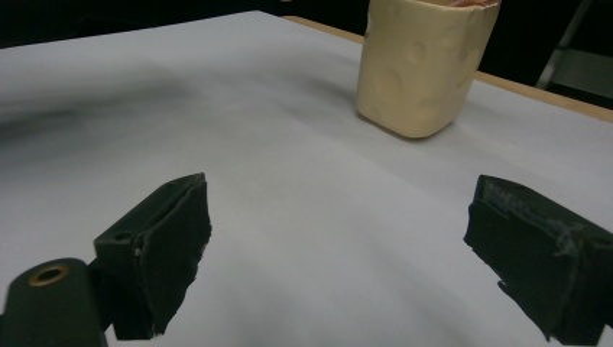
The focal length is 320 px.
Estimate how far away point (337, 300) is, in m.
0.165
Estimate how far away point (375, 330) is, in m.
0.153
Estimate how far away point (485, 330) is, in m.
0.154
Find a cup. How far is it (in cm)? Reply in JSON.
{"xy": [427, 36], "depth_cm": 22.7}
